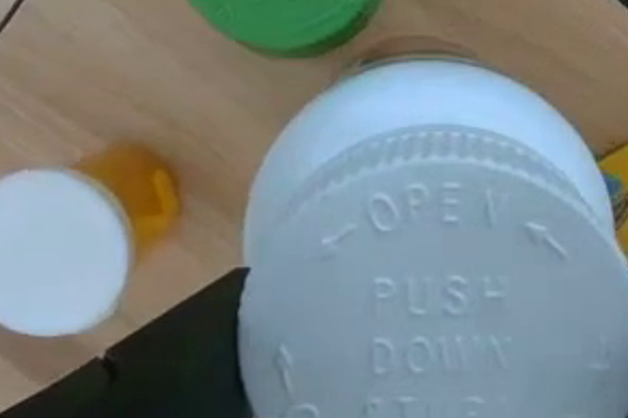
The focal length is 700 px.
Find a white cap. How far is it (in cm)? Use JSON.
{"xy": [46, 248], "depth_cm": 18.1}
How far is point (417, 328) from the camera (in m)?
0.084
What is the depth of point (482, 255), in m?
0.082
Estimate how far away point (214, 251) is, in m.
0.254
